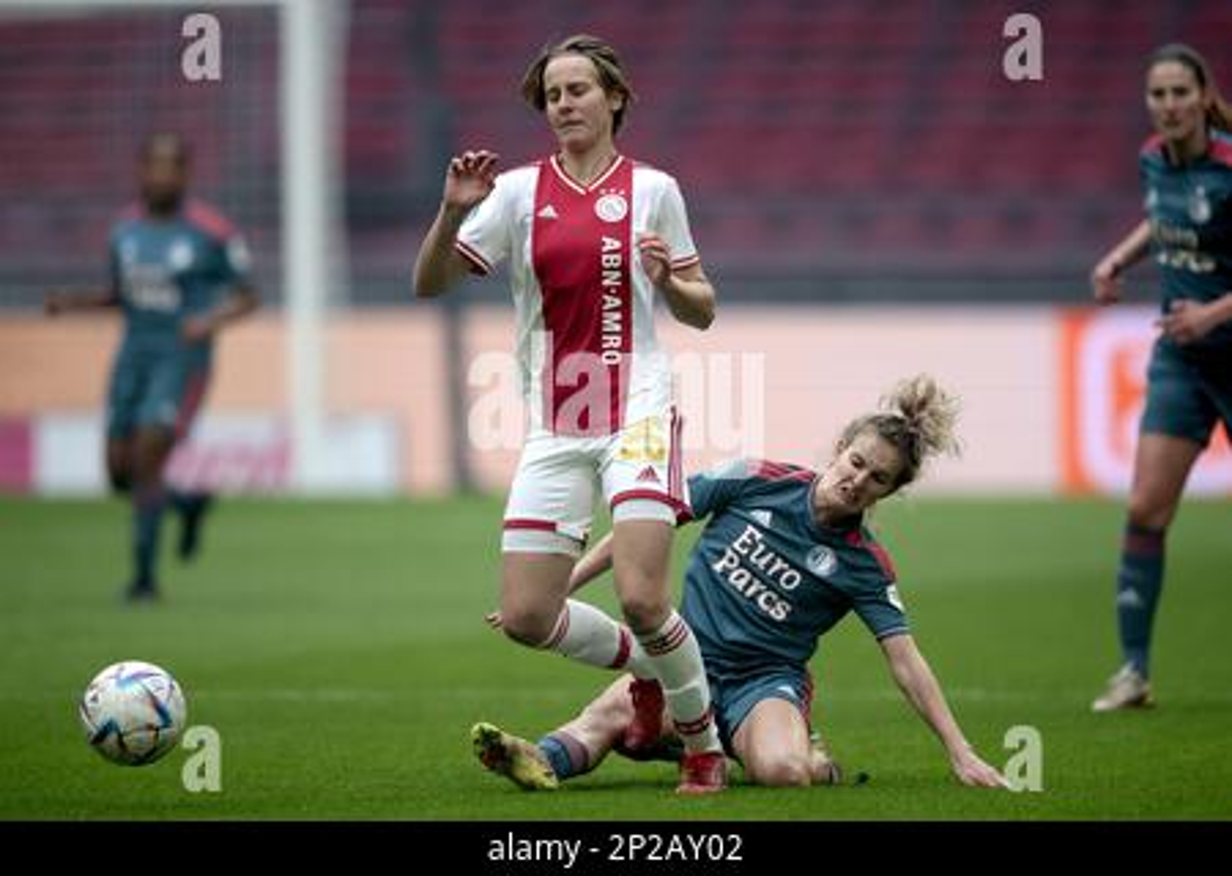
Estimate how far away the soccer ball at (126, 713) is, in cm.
1382.0
